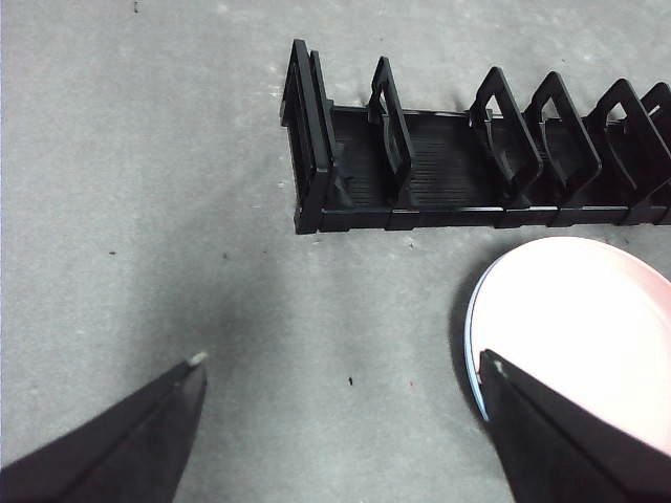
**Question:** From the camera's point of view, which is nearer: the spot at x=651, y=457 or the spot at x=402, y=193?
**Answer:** The spot at x=651, y=457.

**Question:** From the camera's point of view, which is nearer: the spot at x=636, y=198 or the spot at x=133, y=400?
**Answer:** The spot at x=133, y=400.

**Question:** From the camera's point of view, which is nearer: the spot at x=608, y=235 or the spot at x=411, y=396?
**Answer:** The spot at x=411, y=396.

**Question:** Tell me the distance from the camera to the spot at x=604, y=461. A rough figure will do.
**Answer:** 7 cm.

